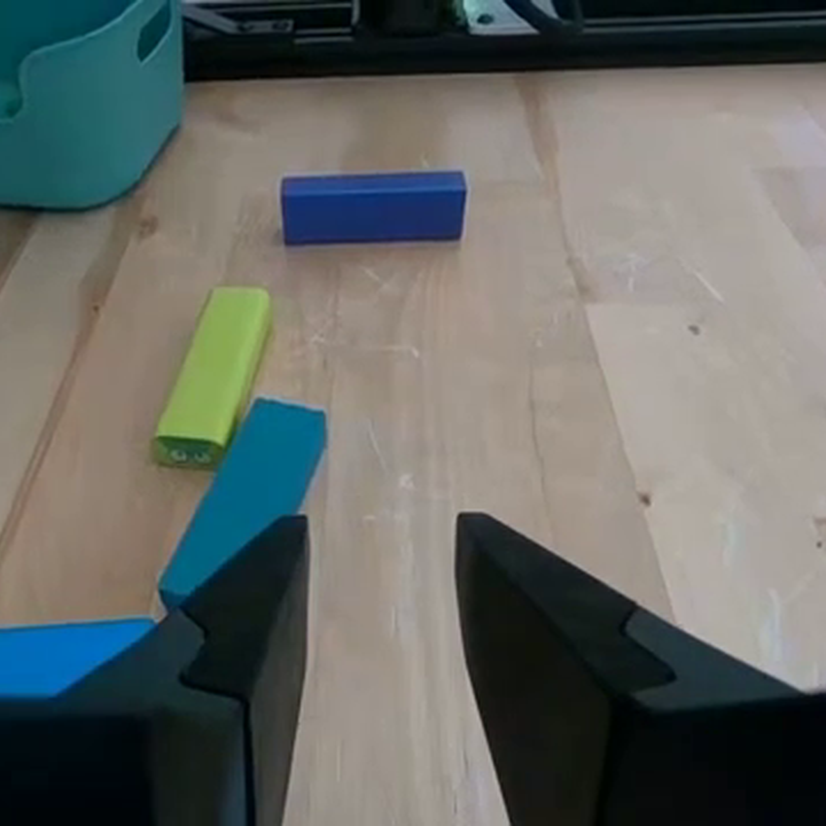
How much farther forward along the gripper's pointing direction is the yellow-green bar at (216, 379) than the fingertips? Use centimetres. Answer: About 14.1 cm.
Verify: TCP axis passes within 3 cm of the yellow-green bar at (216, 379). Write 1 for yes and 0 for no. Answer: 0
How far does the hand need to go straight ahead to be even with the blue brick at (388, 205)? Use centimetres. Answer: About 22.3 cm.
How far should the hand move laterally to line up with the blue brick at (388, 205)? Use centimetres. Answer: Right by 2.2 cm.
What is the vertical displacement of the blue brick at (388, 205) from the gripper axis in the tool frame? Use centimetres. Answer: Up by 3.0 cm.
